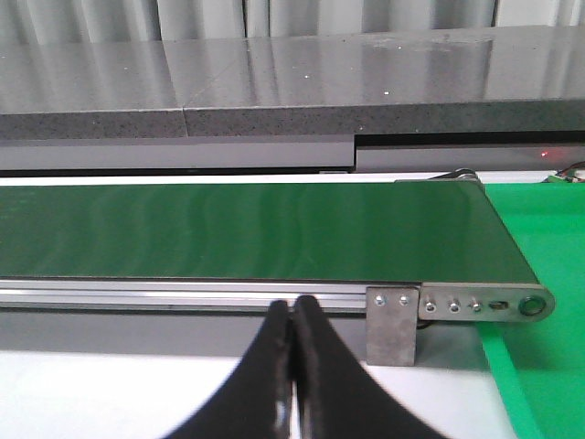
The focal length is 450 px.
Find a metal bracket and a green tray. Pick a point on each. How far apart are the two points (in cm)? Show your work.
Metal bracket: at (392, 325), depth ≈ 30.6 cm
Green tray: at (548, 274), depth ≈ 40.1 cm
Difference in the image plane ≈ 16.0 cm
Depth difference = 40.1 − 30.6 = 9.5 cm
Straight-line distance = √(difference in the image plane² + depth difference²) = √(16.0² + 9.5²) = 18.6 cm
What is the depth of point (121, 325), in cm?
37.8
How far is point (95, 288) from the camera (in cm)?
31.8
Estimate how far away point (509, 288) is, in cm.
28.3
